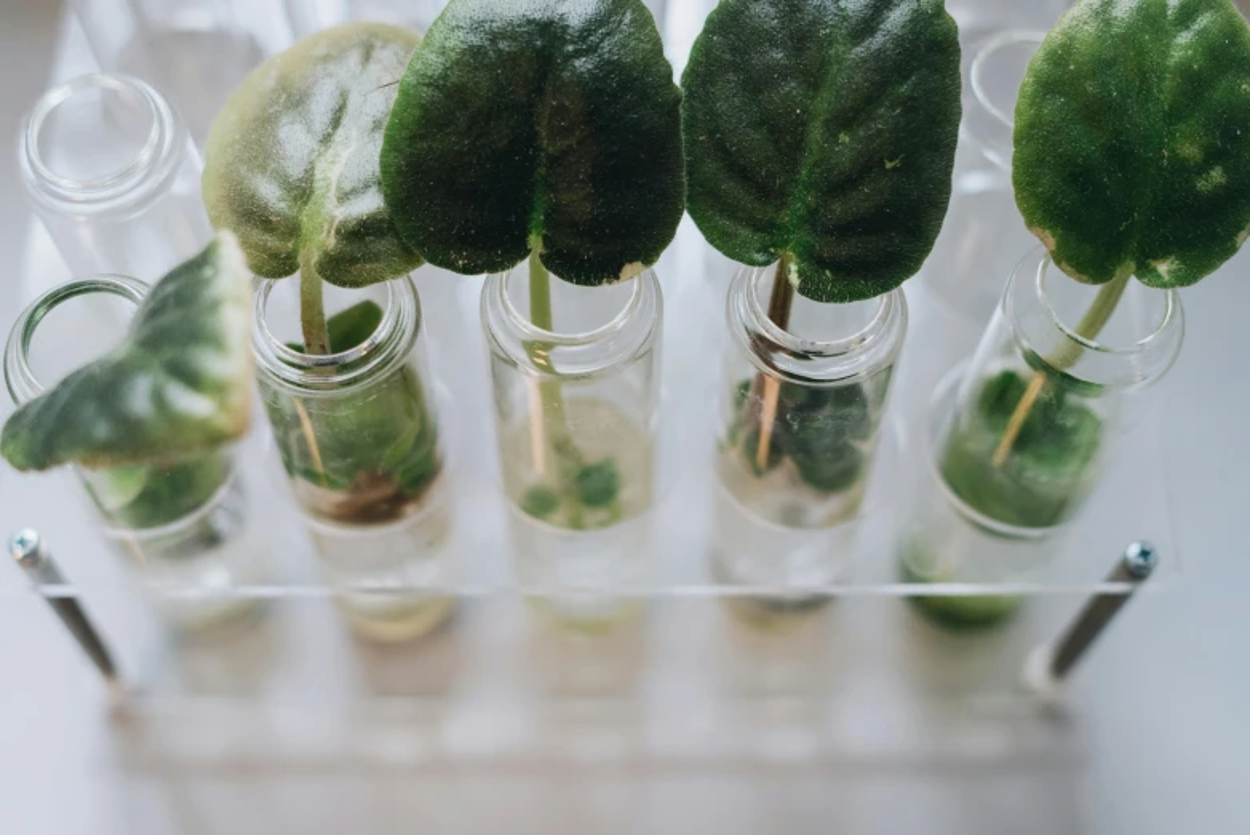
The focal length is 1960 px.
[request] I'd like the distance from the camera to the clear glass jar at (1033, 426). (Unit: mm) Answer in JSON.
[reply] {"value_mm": 289}
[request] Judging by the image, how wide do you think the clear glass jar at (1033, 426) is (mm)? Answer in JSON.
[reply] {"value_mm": 26}
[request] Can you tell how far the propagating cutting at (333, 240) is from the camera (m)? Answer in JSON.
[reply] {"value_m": 0.253}
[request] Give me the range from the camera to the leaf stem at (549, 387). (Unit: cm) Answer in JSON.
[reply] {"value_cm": 28.1}
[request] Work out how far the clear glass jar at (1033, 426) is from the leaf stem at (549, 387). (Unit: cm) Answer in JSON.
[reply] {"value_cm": 7.2}
